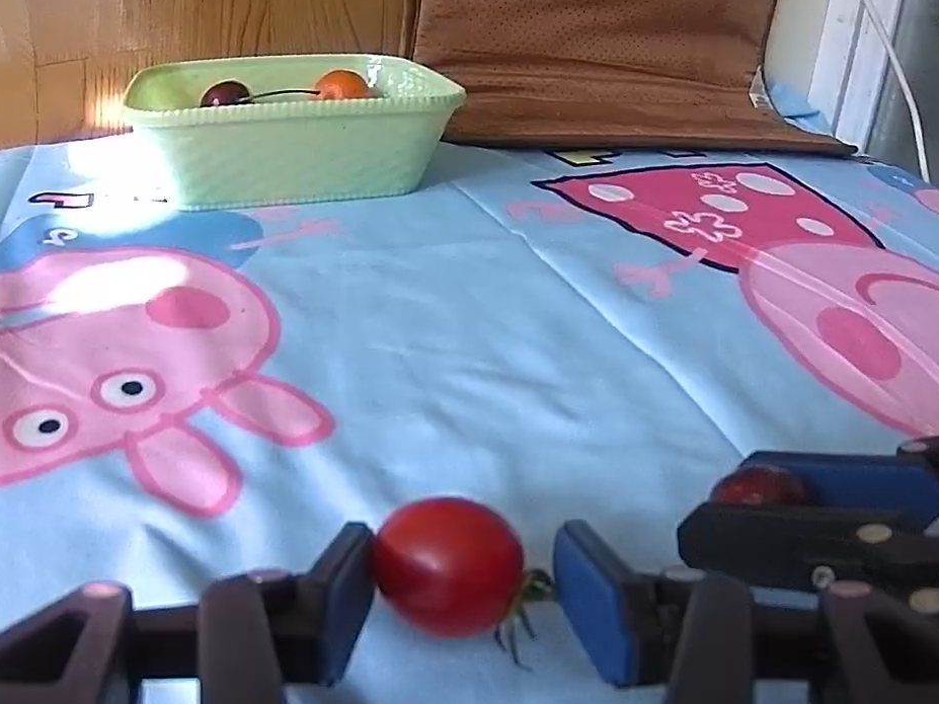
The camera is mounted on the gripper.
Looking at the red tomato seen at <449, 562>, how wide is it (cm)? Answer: 2.9
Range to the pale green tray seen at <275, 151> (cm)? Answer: 33.7
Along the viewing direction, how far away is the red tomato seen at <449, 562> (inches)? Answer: 5.4
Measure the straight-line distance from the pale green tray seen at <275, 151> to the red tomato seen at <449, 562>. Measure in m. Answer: 0.257
